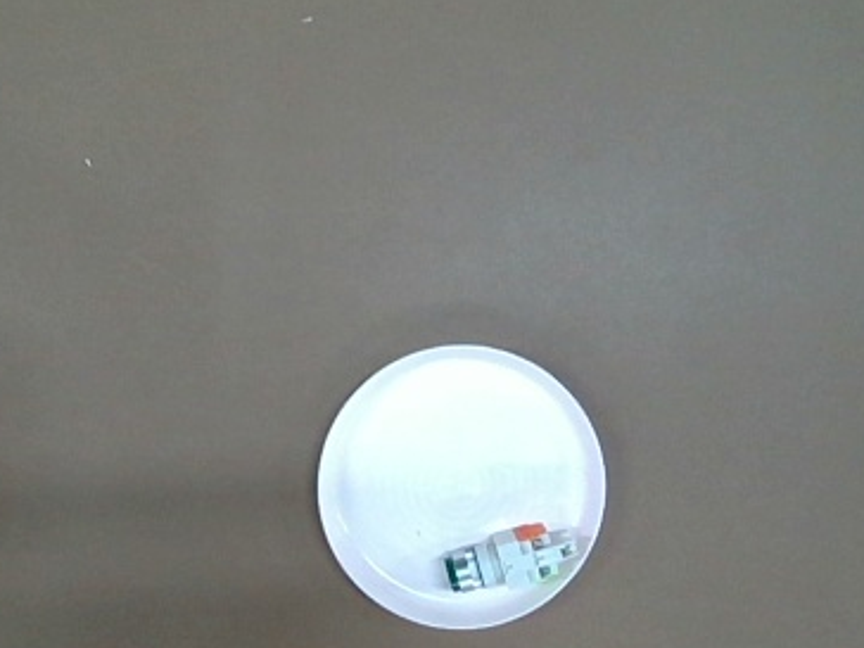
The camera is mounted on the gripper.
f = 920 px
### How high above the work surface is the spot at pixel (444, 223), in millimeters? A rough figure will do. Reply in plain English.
Its height is 0mm.

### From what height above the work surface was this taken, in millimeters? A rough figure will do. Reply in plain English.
It's 603mm up.

